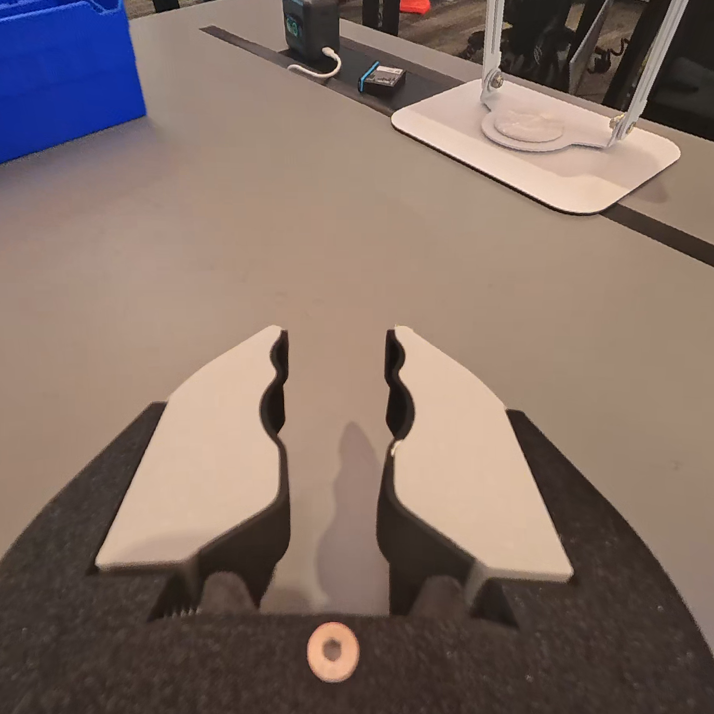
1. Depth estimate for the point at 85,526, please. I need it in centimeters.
approximately 6.4 centimeters
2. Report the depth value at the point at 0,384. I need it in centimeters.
approximately 22.6 centimeters
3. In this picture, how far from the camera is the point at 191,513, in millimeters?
approximately 67 millimeters
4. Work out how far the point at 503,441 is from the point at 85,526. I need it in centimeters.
approximately 7.7 centimeters
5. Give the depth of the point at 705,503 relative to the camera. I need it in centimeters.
approximately 19.7 centimeters
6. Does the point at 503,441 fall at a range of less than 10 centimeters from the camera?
yes
